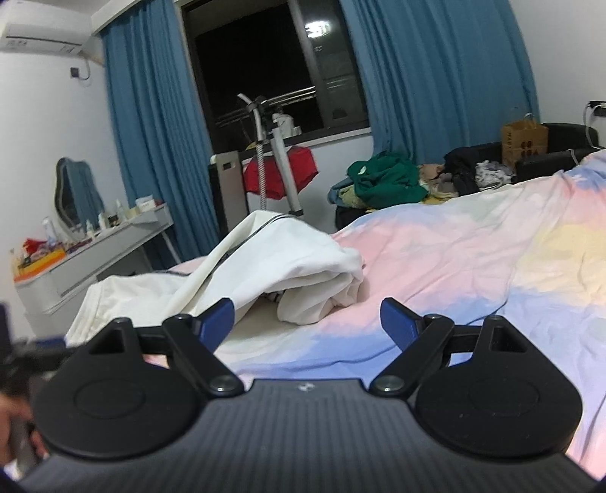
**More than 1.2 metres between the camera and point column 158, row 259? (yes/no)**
Yes.

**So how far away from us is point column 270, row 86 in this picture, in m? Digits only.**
1.90

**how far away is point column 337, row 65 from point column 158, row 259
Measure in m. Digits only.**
2.03

